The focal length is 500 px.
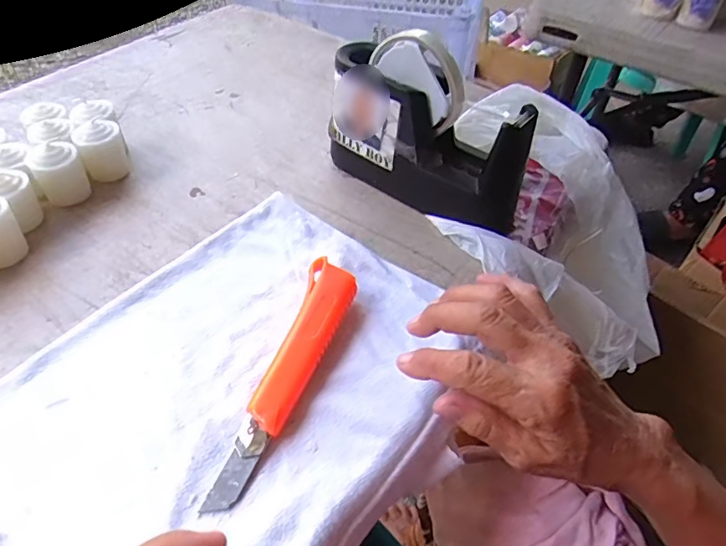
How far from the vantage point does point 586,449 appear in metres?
0.26

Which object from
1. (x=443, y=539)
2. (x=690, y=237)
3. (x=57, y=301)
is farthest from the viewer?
(x=690, y=237)

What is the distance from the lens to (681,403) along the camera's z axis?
0.70 meters

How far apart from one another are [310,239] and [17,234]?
0.23 metres

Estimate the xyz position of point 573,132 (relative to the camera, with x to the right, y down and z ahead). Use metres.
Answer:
(0.204, -0.136, 0.488)

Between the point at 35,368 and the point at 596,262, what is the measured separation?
1.562 ft

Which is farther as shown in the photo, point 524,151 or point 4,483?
point 524,151

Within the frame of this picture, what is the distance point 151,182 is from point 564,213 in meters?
0.39

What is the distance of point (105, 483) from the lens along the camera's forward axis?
27.8 centimetres

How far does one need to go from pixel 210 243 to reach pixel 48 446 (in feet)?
0.59

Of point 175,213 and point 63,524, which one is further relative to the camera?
point 175,213

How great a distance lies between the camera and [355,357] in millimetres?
341

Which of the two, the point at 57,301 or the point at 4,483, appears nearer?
the point at 4,483

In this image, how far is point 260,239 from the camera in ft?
1.36

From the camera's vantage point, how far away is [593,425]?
0.846 feet

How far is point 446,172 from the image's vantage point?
41.8 cm

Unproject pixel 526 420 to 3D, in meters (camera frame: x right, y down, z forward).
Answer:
(0.083, 0.075, 0.256)

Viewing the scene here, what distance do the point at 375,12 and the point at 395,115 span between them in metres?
0.51

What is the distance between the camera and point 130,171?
481mm

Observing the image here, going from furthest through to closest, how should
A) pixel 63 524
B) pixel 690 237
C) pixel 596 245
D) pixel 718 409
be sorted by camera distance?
pixel 690 237 → pixel 718 409 → pixel 596 245 → pixel 63 524

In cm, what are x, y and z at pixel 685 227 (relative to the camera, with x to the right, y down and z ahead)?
(93.4, -13.2, 145.5)

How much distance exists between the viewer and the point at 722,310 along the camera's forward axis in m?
0.88

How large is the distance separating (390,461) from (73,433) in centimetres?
18.8
